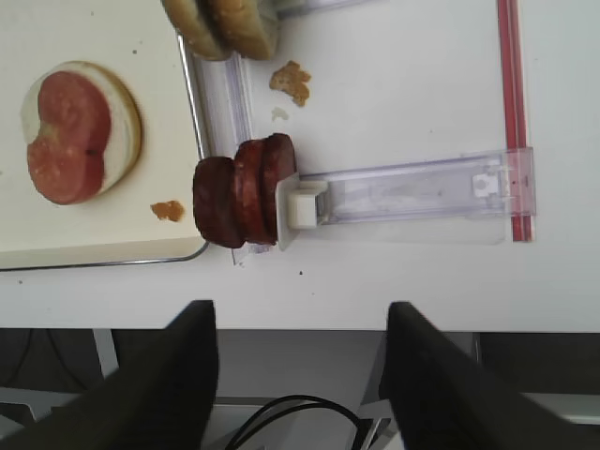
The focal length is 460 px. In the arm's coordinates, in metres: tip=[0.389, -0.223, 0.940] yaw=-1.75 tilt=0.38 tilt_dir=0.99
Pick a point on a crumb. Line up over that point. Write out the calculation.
Crumb: at (288, 80)
Spot straight below the gripper: (399, 202)
Gap right in the picture ≈ -0.072 m
Gap up in the picture ≈ 0.072 m
Picture right, in the arm's axes = (cos(yaw), sin(yaw)) = (cos(-1.75), sin(-1.75)) = (-0.178, -0.984)
Picture up, in the arm's axes = (-sin(yaw), cos(yaw)) = (0.984, -0.178)
Move = gap right * picture right + gap up * picture up = -0.072 * (-0.178, -0.984) + 0.072 * (0.984, -0.178) = (0.084, 0.058) m
Goal = tip + move = (0.389, -0.223) + (0.084, 0.058) = (0.473, -0.165) m
Distance to move = sqrt(0.084^2 + 0.058^2) = 0.102 m
Lined up before the move (within 0.02 m)? 0.102 >= 0.02, so no
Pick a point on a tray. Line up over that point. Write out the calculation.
Tray: at (127, 37)
Spot straight below the gripper: (399, 202)
Gap right in the picture ≈ -0.184 m
Gap up in the picture ≈ 0.101 m
Picture right, in the arm's axes = (cos(yaw), sin(yaw)) = (cos(-1.75), sin(-1.75)) = (-0.178, -0.984)
Picture up, in the arm's axes = (-sin(yaw), cos(yaw)) = (0.984, -0.178)
Move = gap right * picture right + gap up * picture up = -0.184 * (-0.178, -0.984) + 0.101 * (0.984, -0.178) = (0.132, 0.163) m
Goal = tip + move = (0.389, -0.223) + (0.132, 0.163) = (0.521, -0.060) m
Distance to move = sqrt(0.132^2 + 0.163^2) = 0.210 m
Lined up before the move (within 0.02 m)? 0.210 >= 0.02, so no
